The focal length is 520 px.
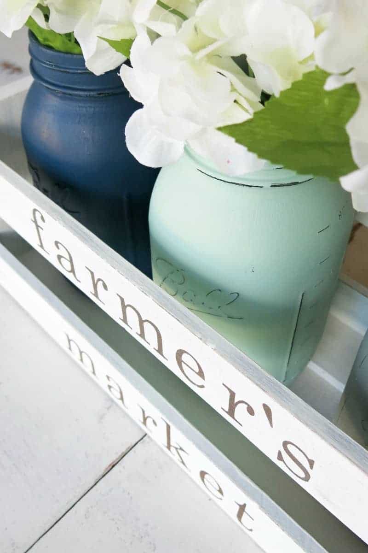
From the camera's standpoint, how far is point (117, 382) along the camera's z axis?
0.34 meters

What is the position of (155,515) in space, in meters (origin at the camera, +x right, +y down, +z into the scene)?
(-0.02, 0.15, 0.33)

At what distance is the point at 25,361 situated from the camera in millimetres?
402

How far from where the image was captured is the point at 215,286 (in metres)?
0.25

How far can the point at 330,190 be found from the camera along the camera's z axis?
23 centimetres

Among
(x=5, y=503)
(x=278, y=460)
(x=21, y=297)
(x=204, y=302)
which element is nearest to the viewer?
(x=278, y=460)

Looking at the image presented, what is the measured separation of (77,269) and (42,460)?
0.15 meters

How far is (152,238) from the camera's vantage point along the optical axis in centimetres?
27

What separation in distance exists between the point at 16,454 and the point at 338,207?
270mm

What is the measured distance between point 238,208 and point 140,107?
4.2 inches

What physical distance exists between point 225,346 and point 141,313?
0.18 feet

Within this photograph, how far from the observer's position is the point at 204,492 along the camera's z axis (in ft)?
1.10

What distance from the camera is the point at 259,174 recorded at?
8.0 inches

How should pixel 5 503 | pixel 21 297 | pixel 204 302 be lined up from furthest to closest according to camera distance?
pixel 21 297 > pixel 5 503 > pixel 204 302

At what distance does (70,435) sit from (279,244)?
8.8 inches

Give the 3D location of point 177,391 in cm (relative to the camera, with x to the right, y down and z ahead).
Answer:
(0, 7, 33)

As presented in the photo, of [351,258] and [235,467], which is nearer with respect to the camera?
[235,467]

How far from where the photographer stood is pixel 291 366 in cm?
31

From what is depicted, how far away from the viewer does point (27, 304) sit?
408 mm

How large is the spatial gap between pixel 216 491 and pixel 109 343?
0.12m

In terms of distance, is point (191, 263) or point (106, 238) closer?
point (191, 263)

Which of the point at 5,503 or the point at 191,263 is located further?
the point at 5,503

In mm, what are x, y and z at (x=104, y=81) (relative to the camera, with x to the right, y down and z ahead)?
(-42, -102, 271)
